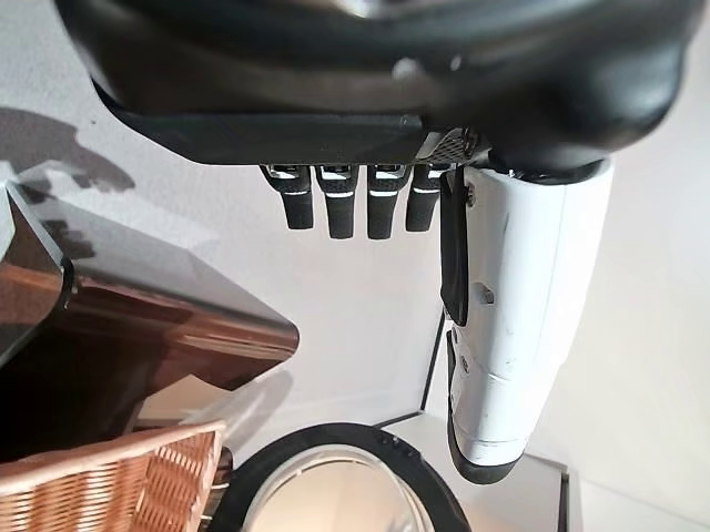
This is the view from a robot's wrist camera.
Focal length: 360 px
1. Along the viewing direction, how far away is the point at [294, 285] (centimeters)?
I'd estimate 92.7 cm.
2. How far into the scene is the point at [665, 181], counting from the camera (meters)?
Looks like 1.166 m.
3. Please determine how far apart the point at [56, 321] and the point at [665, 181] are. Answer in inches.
That's roughly 60.4 in.
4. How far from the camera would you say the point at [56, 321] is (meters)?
Roughly 0.262 m.
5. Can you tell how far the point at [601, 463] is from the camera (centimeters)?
Estimated at 137.7 cm.
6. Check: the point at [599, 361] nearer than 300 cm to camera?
Yes.
